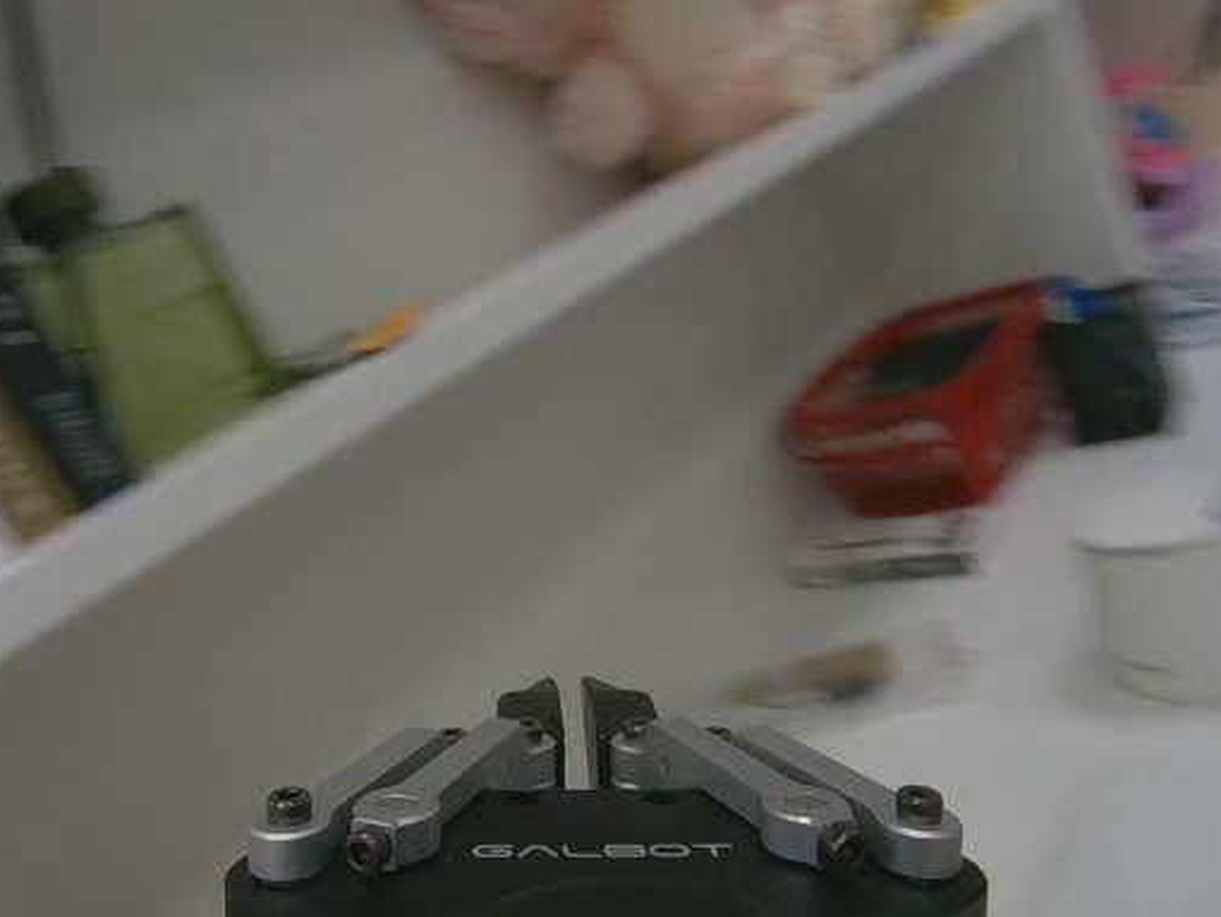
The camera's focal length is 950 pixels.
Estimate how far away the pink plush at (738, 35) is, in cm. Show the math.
Actual size: about 29.4 cm
Opposite edges: (446, 35), (898, 35)
Size in pixels = 898 - 446 = 452 px
Depth = focal length * actual size / size in pixels = 950 * 29.4 / 452 = 61.8 cm
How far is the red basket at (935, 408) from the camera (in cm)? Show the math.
Actual size: about 18.5 cm
Opposite edges: (796, 443), (1038, 383)
Size in pixels = sqrt((1038 - 796)^2 + (443 - 383)^2) = 249 px
Depth = focal length * actual size / size in pixels = 950 * 18.5 / 249 = 70.6 cm
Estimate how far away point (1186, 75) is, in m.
1.080
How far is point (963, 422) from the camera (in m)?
0.662
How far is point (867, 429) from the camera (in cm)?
70.9
